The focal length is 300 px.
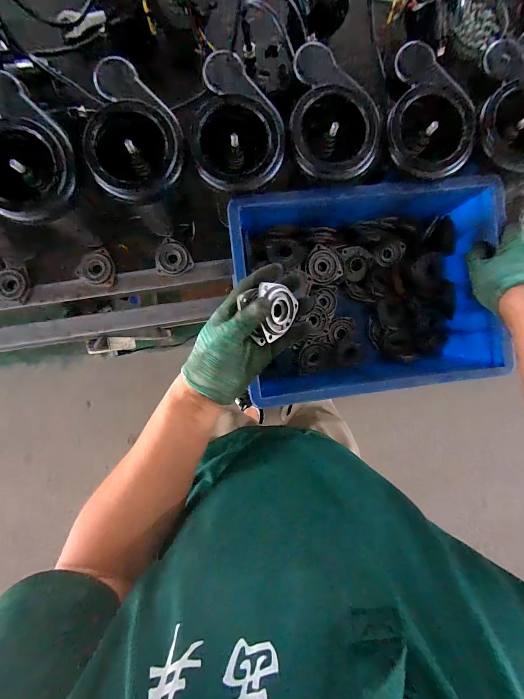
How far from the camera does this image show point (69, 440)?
1.427 m

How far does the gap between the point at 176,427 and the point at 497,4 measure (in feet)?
2.920

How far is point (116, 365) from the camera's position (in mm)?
1449

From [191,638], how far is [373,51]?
766 millimetres

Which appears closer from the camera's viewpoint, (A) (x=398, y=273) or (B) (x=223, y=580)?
(B) (x=223, y=580)

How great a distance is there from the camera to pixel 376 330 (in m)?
0.555

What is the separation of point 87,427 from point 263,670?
151.6 cm

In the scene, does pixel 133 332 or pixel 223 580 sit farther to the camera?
pixel 133 332

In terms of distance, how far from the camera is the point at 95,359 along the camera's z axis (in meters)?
1.337

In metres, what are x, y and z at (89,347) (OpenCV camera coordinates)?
(-0.387, -0.005, 0.671)

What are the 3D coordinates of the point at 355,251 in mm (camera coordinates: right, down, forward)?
(164, -171, 525)

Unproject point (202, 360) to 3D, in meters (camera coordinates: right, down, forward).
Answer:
(-0.064, 0.012, 0.319)

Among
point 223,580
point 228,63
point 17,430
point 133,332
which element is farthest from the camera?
point 17,430

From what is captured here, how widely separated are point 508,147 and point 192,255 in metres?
0.496

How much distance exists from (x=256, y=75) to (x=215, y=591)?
0.664 metres

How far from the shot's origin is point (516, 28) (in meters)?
0.554

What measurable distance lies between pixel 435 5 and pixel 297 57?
0.312 meters

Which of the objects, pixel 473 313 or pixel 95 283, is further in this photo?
pixel 95 283

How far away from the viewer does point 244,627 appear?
0.179 m

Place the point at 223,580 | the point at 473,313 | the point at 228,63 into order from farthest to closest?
the point at 473,313
the point at 228,63
the point at 223,580

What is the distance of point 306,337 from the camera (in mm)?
532

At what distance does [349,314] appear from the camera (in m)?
0.552

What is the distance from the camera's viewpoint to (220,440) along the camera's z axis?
1.760ft
